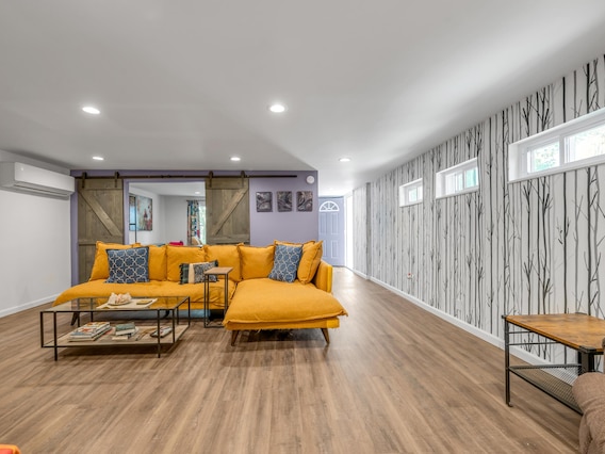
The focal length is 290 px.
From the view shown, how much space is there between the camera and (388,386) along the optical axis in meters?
2.19

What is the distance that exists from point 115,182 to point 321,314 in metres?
4.68

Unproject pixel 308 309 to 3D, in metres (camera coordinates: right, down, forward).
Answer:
(0.05, 0.79, 2.80)

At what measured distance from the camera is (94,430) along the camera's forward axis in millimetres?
1639

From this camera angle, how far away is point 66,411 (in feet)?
5.90

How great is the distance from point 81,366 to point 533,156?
4.37 m

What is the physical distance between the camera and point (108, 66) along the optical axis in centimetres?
199

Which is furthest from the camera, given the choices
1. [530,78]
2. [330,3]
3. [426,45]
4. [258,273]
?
[258,273]

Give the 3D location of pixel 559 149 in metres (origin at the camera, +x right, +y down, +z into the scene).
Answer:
(2.04, -0.61, 2.44)

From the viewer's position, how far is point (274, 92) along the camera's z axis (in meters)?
2.44

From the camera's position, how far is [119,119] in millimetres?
2955

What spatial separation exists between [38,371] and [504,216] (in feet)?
14.2

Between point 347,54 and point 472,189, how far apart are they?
88.2 inches

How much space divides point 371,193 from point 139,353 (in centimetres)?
565

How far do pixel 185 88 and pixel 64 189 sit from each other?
3.96 m

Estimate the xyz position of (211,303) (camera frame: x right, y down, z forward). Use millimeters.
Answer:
(-1137, 944, 3574)

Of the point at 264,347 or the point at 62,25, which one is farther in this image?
the point at 264,347

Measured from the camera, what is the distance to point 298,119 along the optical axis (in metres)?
3.08

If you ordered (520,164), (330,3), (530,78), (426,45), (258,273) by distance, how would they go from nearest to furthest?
(330,3) < (426,45) < (530,78) < (520,164) < (258,273)

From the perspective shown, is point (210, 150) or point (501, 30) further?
point (210, 150)

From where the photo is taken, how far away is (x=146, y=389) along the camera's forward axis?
2072 mm

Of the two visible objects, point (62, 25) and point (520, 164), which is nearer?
point (62, 25)

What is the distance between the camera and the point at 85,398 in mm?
1956
